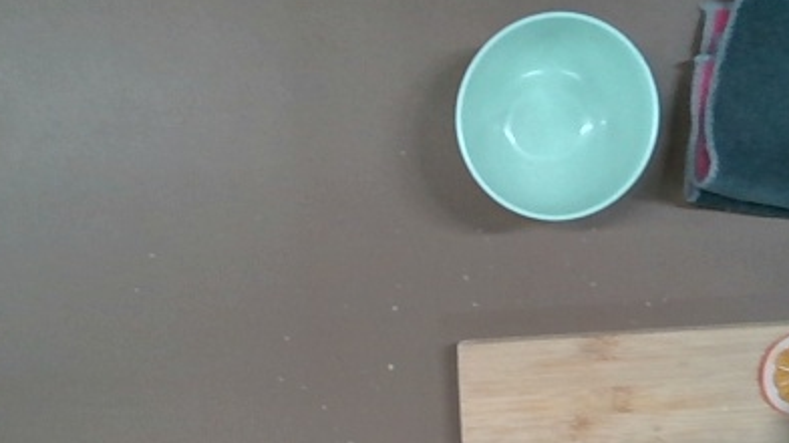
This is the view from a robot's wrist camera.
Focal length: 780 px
how wide the green bowl near (556,103) is? [cm] Format: JSON
Answer:
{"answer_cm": 11.9}
